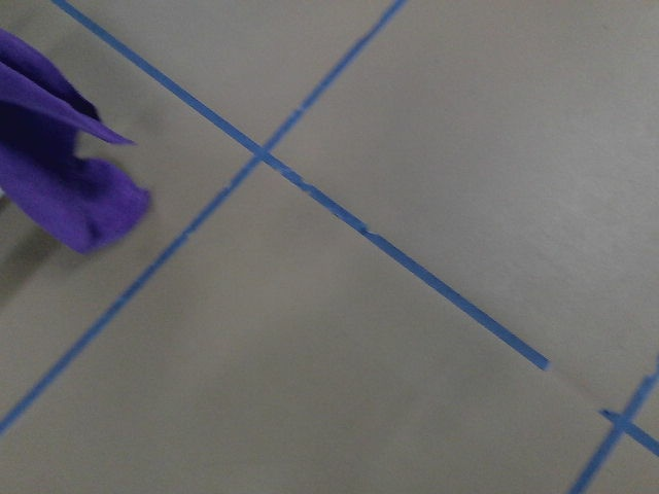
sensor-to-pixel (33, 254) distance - 44.5 centimetres.
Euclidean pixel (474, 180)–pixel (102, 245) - 35.3 centimetres.
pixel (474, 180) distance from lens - 44.7 centimetres.
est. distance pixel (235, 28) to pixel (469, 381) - 42.0 centimetres.
